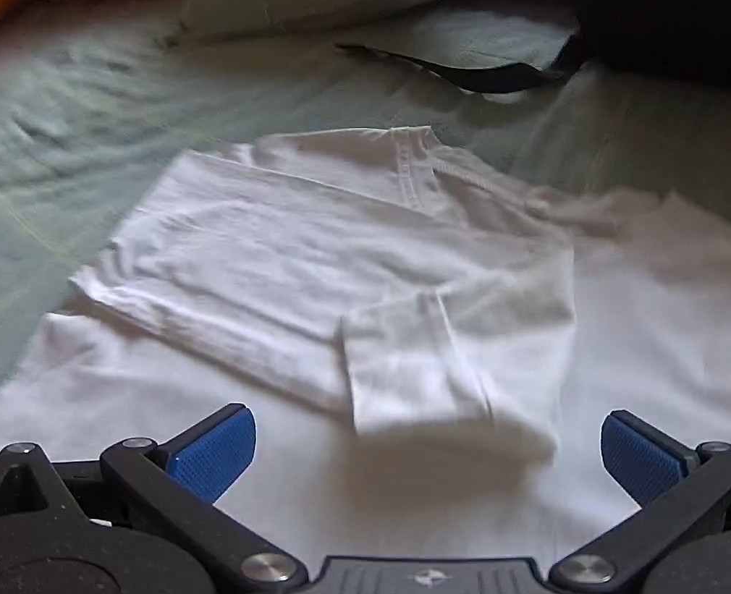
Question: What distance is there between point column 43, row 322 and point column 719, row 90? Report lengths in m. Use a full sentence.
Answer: The real-world distance between point column 43, row 322 and point column 719, row 90 is approximately 0.555 m.

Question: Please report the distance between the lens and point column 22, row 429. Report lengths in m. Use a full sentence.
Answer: The distance from the camera to point column 22, row 429 is 0.262 m.

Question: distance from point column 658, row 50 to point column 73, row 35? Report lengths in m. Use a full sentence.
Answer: Taking depth into account, point column 658, row 50 and point column 73, row 35 are 0.873 m apart.

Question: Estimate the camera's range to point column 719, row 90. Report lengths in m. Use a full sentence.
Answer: The depth of point column 719, row 90 is 0.365 m.

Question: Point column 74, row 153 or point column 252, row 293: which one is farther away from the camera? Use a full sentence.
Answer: As for point column 74, row 153 and point column 252, row 293, the farther away is point column 74, row 153.

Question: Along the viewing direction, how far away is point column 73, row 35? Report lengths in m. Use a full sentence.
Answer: The estimated depth of point column 73, row 35 from the camera is 0.746 m.

